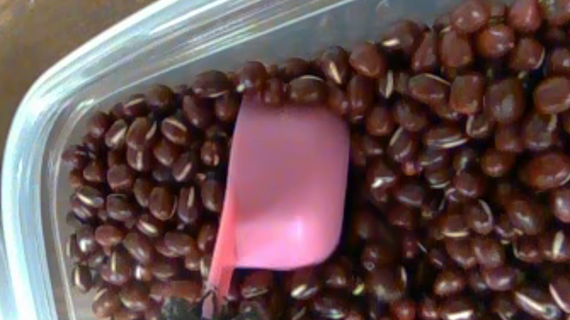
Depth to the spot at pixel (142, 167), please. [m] approximately 0.130m
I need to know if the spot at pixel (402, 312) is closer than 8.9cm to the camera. no
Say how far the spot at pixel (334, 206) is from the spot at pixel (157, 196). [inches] approximately 1.7in
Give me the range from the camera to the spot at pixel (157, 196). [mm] approximately 129mm
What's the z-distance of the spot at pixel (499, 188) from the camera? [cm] approximately 10.3cm
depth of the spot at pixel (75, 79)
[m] approximately 0.114m
